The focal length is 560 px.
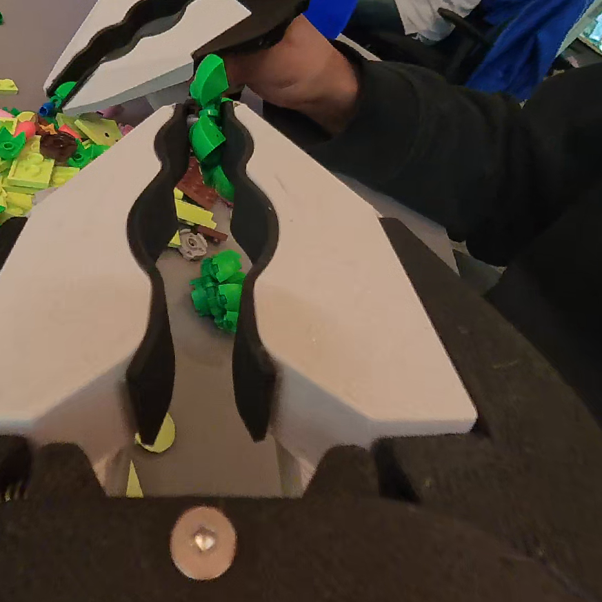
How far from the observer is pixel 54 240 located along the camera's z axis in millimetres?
85

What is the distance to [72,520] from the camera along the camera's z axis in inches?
2.18

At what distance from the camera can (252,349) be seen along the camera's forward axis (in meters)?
0.076

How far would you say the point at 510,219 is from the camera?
45.1cm

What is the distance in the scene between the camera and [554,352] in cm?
34.0

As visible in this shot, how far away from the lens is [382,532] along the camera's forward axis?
0.195ft

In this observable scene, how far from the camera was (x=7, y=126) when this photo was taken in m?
0.211

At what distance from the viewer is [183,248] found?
253mm

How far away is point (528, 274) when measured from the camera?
0.388m
